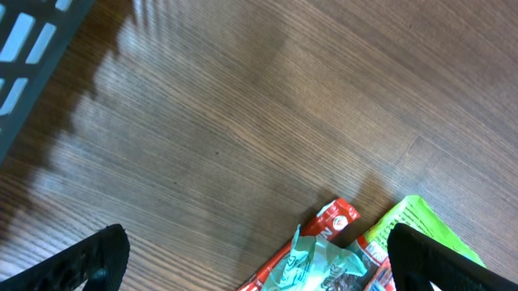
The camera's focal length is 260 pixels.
how much further forward from the jaw tips to the pale green packet at column 306, row 271
(in cm)
Answer:
For the fingertips to be even with the pale green packet at column 306, row 271, the arm must advance 8 cm.
Is the pale green packet at column 306, row 271 further left than the gripper is?
Answer:
No.
